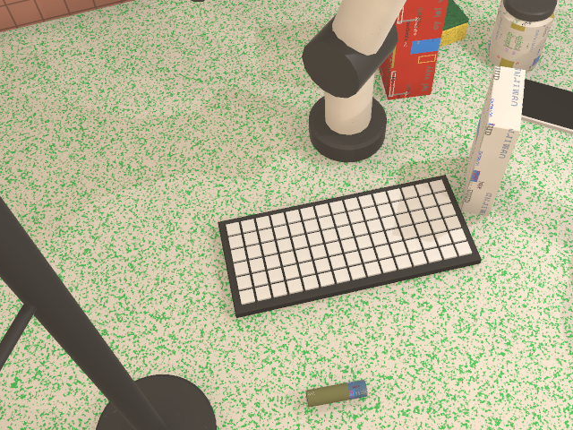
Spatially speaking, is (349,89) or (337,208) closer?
(349,89)

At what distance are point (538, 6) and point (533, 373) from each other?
1.585ft

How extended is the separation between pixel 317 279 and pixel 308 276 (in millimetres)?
11

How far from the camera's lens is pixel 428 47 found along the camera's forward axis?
35.06 inches

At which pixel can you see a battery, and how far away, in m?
[336, 393], 0.725 m

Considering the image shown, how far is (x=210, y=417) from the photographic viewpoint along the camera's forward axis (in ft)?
2.373

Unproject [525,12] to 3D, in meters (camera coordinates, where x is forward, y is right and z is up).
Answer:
(0.892, 0.317, 0.270)

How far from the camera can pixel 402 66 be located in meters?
0.914

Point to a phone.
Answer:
[564,110]

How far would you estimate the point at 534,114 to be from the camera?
93.1 centimetres

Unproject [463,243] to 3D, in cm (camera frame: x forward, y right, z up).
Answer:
(81.7, 21.5, -3.4)

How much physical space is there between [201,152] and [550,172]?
46.8cm

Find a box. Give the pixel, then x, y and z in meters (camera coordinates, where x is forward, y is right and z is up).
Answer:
[493,139], at (0.733, 0.226, 0.083)

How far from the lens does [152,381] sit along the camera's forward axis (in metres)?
0.748

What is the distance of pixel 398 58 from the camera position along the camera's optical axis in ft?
2.954

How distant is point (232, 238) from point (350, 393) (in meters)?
0.239

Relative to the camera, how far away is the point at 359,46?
0.750 metres

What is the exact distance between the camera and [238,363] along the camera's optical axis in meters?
0.768
